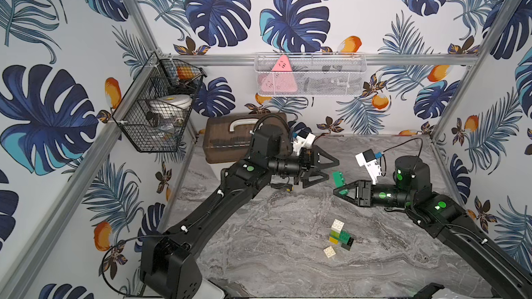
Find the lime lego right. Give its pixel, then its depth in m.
(344, 236), 0.854 m
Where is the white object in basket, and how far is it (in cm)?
(175, 105), 81.3 cm
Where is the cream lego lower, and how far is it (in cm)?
(329, 252), 86.0 cm
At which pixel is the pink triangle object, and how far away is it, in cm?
(281, 76), 93.4 cm
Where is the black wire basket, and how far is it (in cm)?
(156, 111), 82.1 cm
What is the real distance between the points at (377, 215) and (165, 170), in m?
0.87
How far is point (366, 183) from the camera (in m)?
0.60
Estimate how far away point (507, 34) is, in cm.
83.7
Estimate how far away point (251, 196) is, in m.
0.57
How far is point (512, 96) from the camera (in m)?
0.81
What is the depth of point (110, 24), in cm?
74.2
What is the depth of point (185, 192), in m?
1.04
